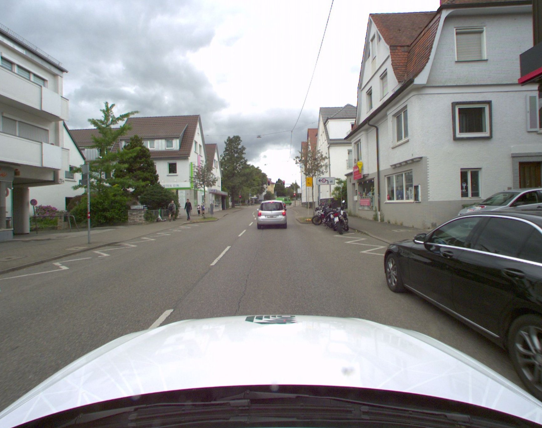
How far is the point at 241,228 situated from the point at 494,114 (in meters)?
13.2

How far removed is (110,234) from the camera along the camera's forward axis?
618 inches

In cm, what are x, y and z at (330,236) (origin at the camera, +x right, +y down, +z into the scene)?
(247, 93, 1301)

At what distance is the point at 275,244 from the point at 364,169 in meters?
12.1

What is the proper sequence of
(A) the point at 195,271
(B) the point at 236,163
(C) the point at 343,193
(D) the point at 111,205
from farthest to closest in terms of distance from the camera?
(B) the point at 236,163 → (C) the point at 343,193 → (D) the point at 111,205 → (A) the point at 195,271

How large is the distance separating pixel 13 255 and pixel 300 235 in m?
10.1

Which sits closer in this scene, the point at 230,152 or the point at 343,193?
the point at 343,193

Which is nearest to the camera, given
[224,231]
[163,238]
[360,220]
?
[163,238]

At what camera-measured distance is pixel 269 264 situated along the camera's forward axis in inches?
292

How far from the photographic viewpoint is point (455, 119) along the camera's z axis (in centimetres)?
1277

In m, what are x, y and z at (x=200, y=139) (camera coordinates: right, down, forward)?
(-9.45, -9.91, 40.35)

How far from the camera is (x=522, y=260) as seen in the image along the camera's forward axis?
271 cm

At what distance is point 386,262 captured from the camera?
18.1 feet

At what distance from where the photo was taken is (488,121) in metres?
12.8

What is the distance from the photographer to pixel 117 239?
14055 mm

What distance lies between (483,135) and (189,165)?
28504 millimetres

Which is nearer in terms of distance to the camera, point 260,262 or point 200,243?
point 260,262

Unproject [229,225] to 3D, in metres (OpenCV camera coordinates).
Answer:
(-2.80, 0.74, 20.53)

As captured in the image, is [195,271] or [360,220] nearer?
[195,271]

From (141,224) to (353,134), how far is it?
54.2 ft

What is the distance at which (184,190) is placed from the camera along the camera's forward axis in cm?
3454

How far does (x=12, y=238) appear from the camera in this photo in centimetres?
1371

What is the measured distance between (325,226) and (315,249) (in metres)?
8.33
